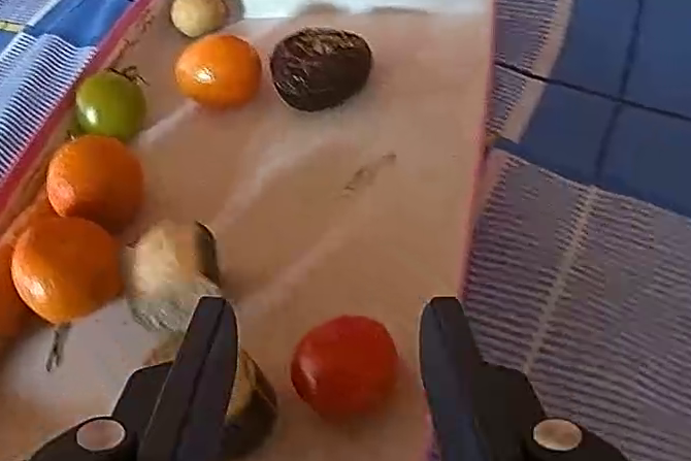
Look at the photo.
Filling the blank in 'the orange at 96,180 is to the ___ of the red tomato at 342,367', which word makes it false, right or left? right
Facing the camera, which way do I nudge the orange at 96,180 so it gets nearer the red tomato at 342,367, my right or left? left
